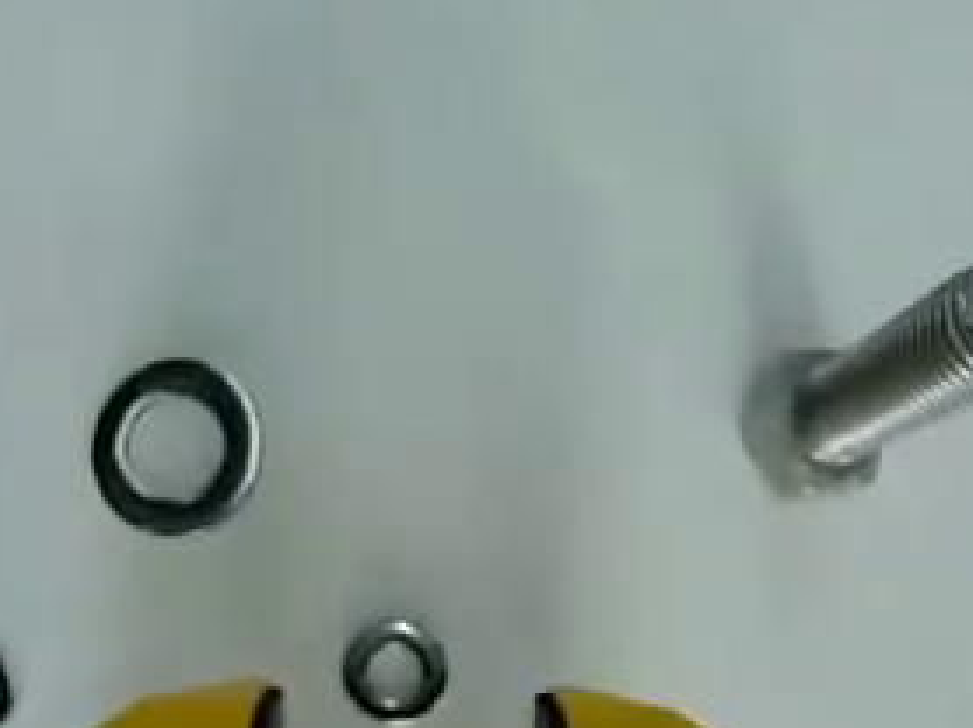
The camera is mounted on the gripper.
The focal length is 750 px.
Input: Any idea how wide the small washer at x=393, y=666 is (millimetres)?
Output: 19 millimetres
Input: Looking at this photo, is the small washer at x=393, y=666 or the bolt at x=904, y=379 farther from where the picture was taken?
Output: the small washer
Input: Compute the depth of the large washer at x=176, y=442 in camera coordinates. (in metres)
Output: 0.143 metres
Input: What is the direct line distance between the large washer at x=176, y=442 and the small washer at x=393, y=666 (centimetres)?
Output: 6.0 centimetres
